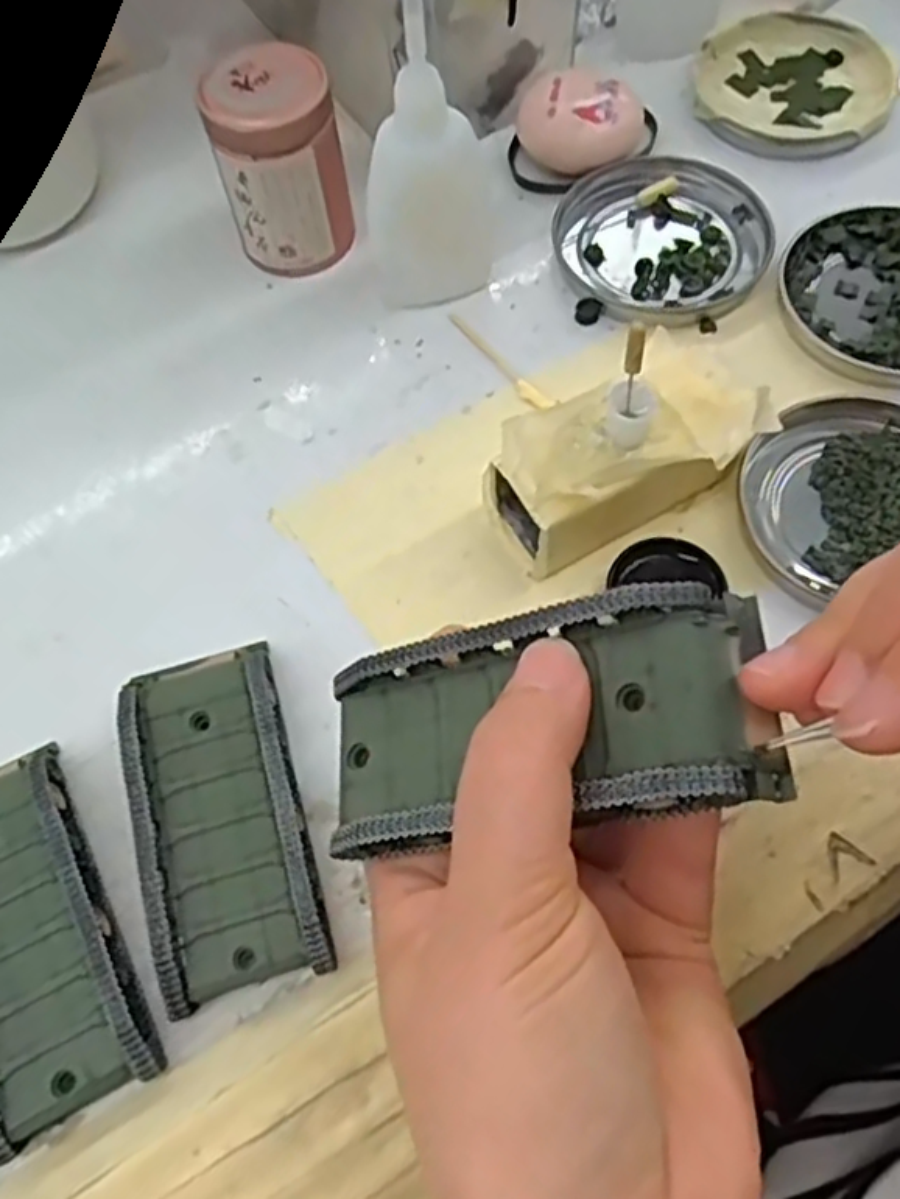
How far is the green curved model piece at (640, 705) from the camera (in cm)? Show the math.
Opposite edges: (339, 781), (779, 722)
Actual size ≈ 9.4 cm
Size in the image = √((779 − 339)² + (781 − 722)²) = 444 px
Focal length ≈ 920 px
Depth = focal length × actual size ÷ size in the image = 920 × 9.4 ÷ 444 = 19.5 cm
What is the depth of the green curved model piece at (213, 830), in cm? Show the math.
Opposite edges: (180, 665), (250, 985)
Actual size ≈ 9.1 cm
Size in the image = √((250 − 180)² + (985 − 665)²) = 328 px
Depth = focal length × actual size ÷ size in the image = 920 × 9.1 ÷ 328 = 25.5 cm
